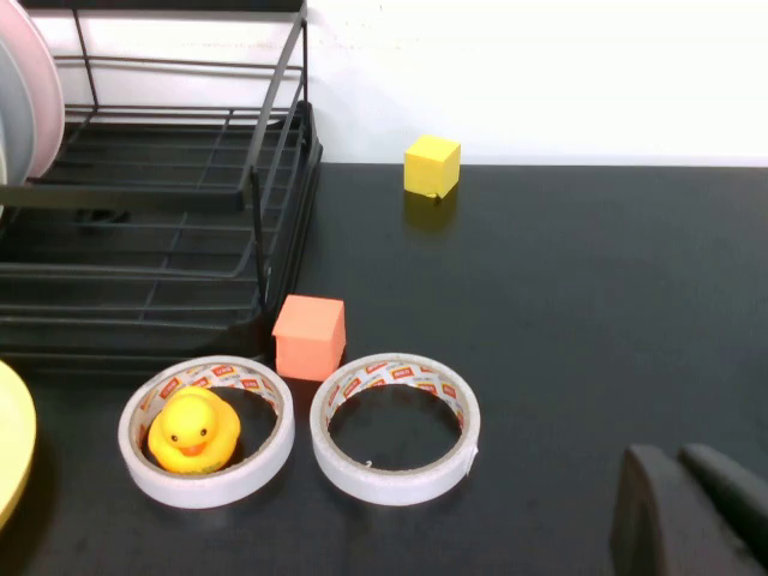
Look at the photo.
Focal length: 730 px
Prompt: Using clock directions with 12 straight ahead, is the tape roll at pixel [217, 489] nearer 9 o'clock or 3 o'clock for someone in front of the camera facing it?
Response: 3 o'clock.

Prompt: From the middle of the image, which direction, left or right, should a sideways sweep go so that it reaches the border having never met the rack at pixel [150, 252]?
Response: Right.

